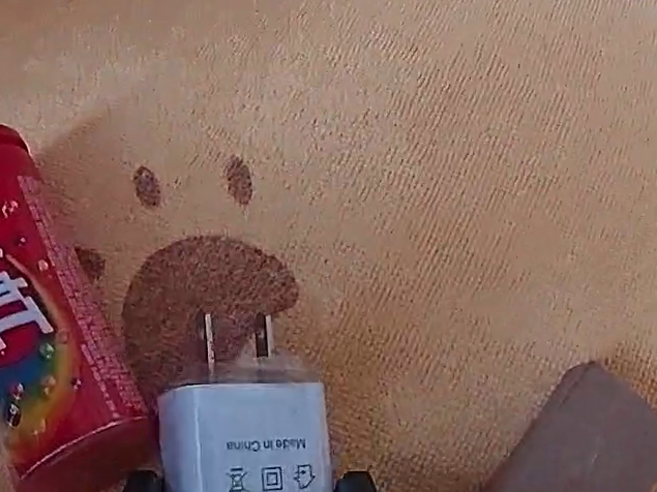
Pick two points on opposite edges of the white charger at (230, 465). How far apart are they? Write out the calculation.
Actual size ≈ 3.0 cm
Opposite edges: (164, 472), (329, 457)
Size in pixels = sqrt((329 - 164)^2 + (472 - 457)^2) = 166 px
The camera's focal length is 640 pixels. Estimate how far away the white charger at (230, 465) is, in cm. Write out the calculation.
Depth = focal length * actual size / size in pixels = 640 * 3.0 / 166 = 11.6 cm
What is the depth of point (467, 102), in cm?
15.0
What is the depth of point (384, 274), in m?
0.141
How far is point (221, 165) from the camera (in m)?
0.157
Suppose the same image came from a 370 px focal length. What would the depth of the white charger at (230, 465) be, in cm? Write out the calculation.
Depth = focal length * actual size / size in pixels = 370 * 3.0 / 166 = 6.7 cm
